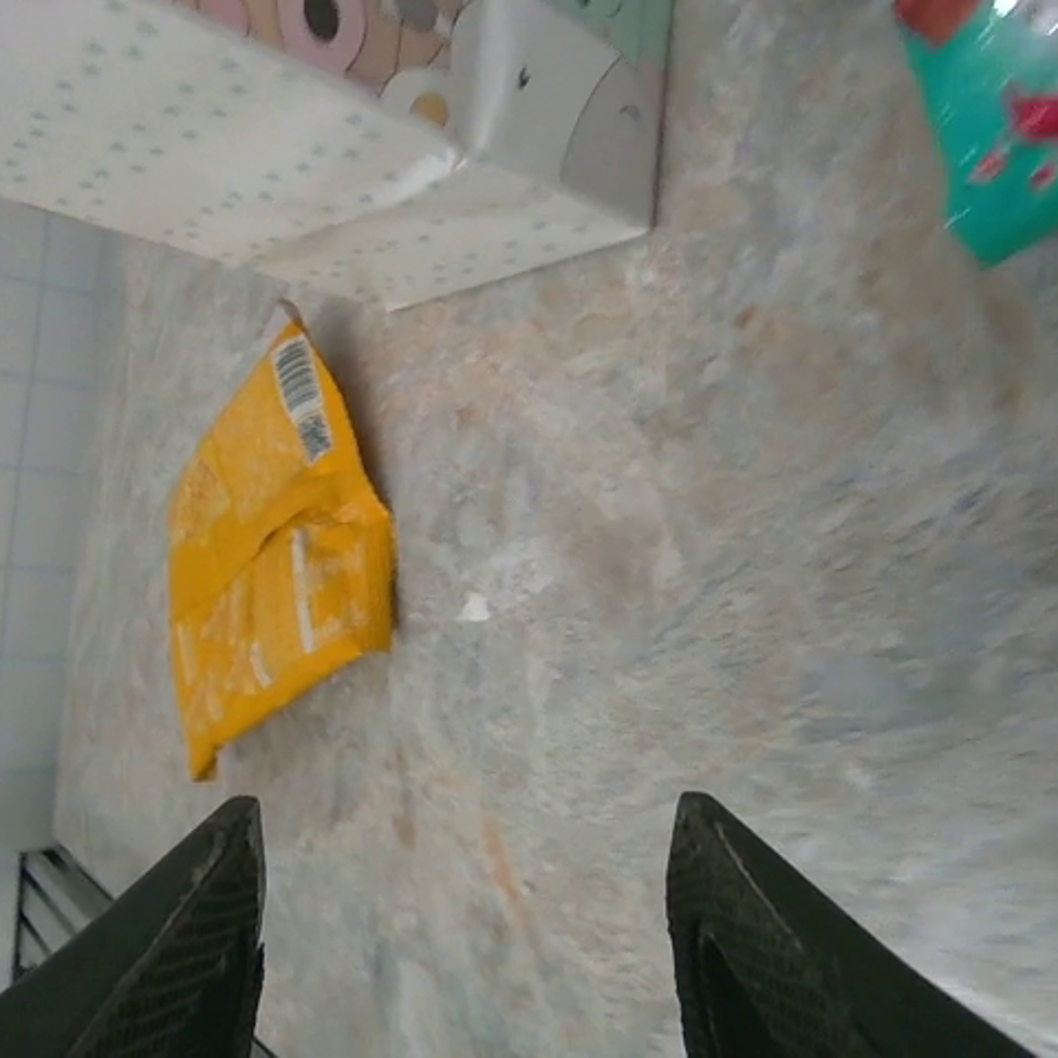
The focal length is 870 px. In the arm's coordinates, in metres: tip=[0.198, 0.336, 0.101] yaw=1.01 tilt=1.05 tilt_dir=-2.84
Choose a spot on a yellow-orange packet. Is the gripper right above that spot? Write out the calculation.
Yellow-orange packet: pixel (281, 552)
Spot straight below the gripper: (889, 774)
Error right in the image ≈ -0.194 m
Error up in the image ≈ 0.057 m
Image right, in the arm's axes = (cos(yaw), sin(yaw)) = (cos(1.01), sin(1.01)) = (0.532, 0.847)
Image up, in the arm's axes = (-sin(yaw), cos(yaw)) = (-0.847, 0.532)
Move = error right × image right + error up × image up = -0.194 × (0.532, 0.847) + 0.057 × (-0.847, 0.532) = (-0.151, -0.134) m
Goal = tip + move = (0.198, 0.336) + (-0.151, -0.134) = (0.047, 0.202) m
Length of the move = √((-0.151)² + (-0.134)²) = 0.202 m
Lined up (within 0.02 m)? 0.202 ≥ 0.02, so no
